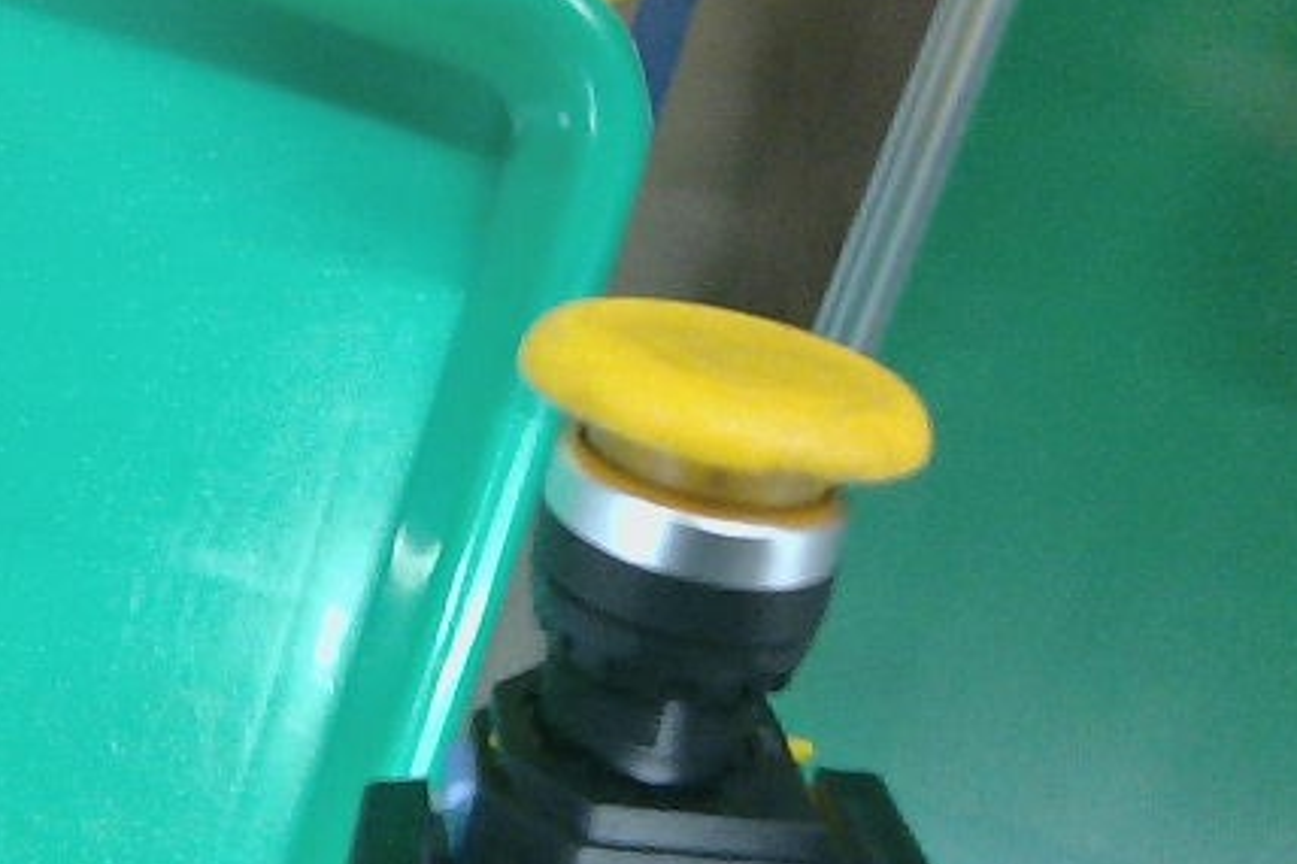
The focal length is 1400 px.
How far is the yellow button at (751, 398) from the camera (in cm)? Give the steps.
Actual span ≈ 4.0 cm
Opposite edges: (526, 373), (929, 418)
Apparent span = √((929 - 526)² + (418 - 373)²) = 406 px
Distance = focal length · actual span / apparent span = 1400 · 4.0 / 406 = 13.8 cm
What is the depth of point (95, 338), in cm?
25.7
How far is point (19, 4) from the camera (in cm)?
24.6
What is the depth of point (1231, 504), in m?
0.200
